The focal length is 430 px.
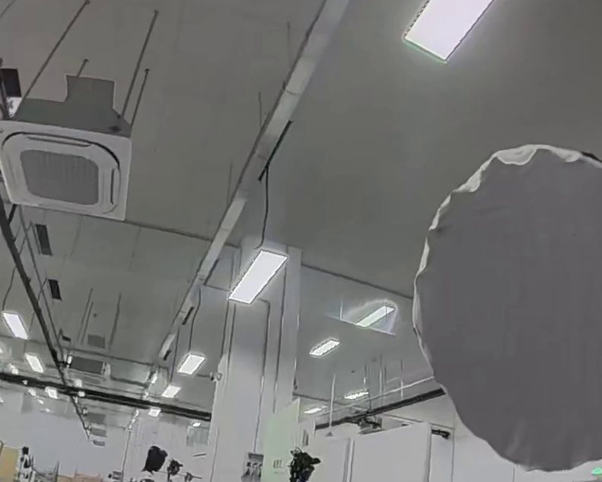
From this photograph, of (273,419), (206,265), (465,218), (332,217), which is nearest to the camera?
(465,218)

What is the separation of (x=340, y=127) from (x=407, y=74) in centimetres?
110.2

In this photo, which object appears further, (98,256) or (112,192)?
(98,256)

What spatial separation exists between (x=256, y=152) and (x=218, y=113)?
4.011 feet

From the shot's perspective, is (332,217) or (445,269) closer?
(445,269)

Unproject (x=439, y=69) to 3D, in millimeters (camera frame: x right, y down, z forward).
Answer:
(1606, -1906, 4610)

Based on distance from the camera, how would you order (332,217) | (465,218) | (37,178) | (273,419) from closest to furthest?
(465,218)
(37,178)
(273,419)
(332,217)

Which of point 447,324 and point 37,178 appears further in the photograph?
point 37,178

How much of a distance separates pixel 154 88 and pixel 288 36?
165.8 centimetres

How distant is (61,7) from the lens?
12.204 feet

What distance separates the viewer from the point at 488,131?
17.074 ft

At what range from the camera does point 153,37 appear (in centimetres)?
422.3

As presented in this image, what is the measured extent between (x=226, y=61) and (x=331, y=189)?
241.9cm

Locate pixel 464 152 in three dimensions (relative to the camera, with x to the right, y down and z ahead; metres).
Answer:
(2.148, -1.209, 5.541)

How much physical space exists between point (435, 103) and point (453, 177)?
126.7cm

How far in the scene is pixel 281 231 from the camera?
720.8cm

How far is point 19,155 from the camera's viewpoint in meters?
2.742

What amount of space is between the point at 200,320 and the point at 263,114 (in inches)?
158.18

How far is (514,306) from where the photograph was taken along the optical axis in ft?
3.702

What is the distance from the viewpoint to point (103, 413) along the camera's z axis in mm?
7021

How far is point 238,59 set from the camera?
4549 mm

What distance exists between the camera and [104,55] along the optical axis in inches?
170.16

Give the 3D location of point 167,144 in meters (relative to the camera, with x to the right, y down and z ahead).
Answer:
(-1.640, -1.313, 5.504)
